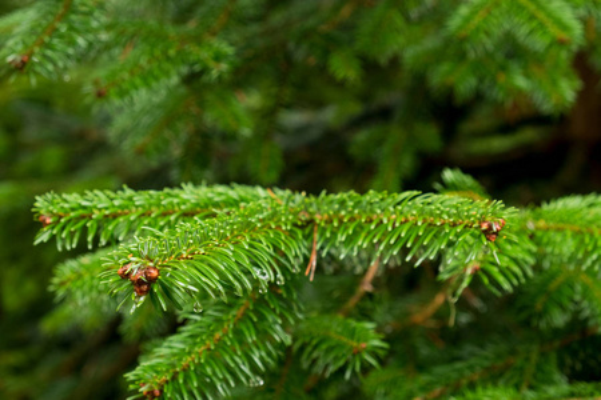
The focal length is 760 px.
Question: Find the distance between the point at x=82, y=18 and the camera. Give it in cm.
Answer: 45.3

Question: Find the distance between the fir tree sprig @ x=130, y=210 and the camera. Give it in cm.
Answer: 37.4

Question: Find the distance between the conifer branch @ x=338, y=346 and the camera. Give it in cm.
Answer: 39.2

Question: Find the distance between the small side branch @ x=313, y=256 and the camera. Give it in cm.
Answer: 37.3

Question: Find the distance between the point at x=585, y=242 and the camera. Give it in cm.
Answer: 38.3

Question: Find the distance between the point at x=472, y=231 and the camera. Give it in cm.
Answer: 33.7

